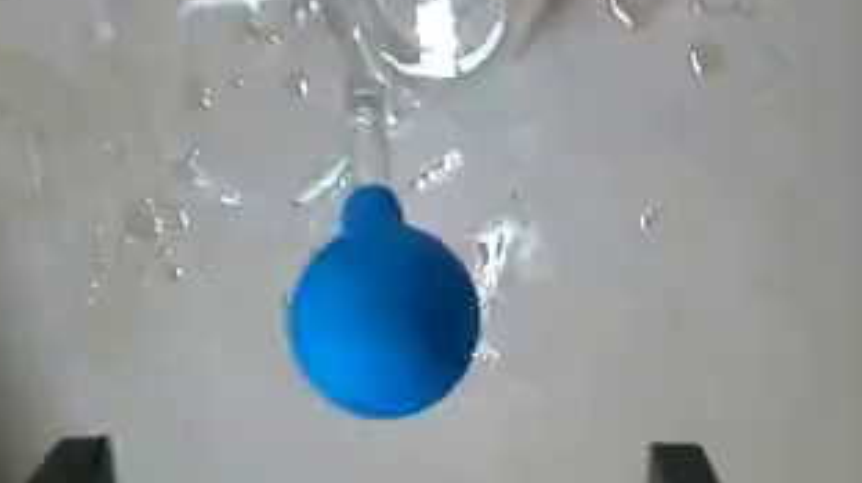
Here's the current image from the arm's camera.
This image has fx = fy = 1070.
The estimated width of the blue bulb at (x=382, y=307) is 3.1 cm.
